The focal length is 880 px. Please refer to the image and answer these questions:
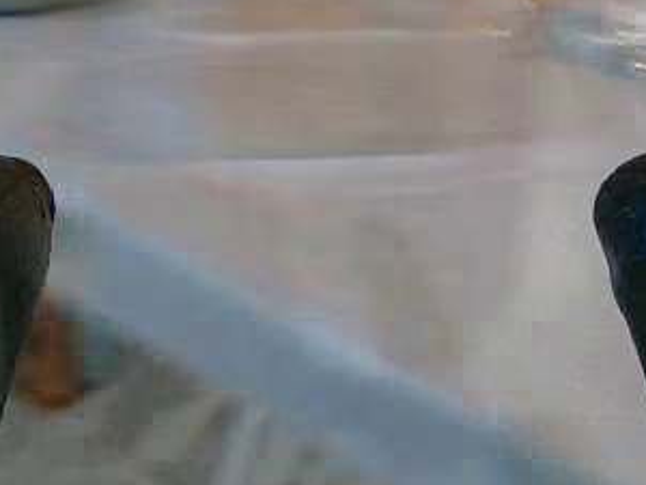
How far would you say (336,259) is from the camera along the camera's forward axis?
0.268m

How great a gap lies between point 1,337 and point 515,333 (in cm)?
18.1

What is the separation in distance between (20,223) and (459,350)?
167 mm

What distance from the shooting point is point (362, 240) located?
0.275m

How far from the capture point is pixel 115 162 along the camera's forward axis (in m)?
0.302

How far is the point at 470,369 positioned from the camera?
0.769 ft

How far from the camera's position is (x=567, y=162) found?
0.319m

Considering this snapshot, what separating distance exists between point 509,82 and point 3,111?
0.669 feet

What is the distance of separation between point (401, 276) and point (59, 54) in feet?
0.638

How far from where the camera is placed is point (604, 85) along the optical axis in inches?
14.55

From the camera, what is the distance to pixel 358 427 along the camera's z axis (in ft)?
0.827

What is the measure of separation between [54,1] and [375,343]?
0.239 meters

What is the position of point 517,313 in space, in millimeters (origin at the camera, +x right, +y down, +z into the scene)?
(54, 19, 254)

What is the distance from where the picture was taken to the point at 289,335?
0.830 ft

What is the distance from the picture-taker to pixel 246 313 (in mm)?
260

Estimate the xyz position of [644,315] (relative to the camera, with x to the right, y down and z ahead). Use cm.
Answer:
(3.3, 0.7, 9.6)

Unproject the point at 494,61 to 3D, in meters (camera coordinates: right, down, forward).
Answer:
(0.073, -0.078, 0.377)

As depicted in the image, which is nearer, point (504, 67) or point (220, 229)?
point (220, 229)

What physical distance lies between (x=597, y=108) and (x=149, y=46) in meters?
0.189
